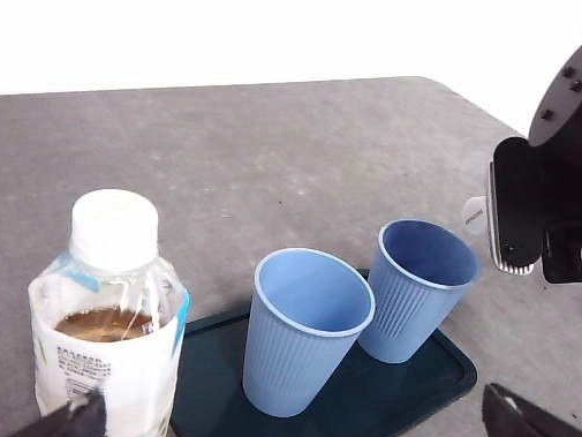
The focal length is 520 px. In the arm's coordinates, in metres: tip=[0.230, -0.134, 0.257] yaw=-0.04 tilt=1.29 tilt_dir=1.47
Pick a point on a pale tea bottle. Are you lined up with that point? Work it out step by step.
Pale tea bottle: pixel (108, 358)
Spot straight below the gripper: below the picture
Gap right in the picture ≈ -0.063 m
Gap up in the picture ≈ 0.063 m
Picture right, in the arm's axes = (cos(yaw), sin(yaw)) = (cos(-0.04), sin(-0.04)) = (0.999, -0.040)
Picture up, in the arm's axes = (-sin(yaw), cos(yaw)) = (0.040, 0.999)
Move = gap right × picture right + gap up × picture up = -0.063 × (0.999, -0.040) + 0.063 × (0.040, 0.999) = (-0.060, 0.065) m
Target = tip + move = (0.230, -0.134) + (-0.060, 0.065) = (0.170, -0.069) m
Distance to move = √((-0.060)² + 0.065²) = 0.088 m
Lined up (within 0.02 m)? 0.088 ≥ 0.02, so no
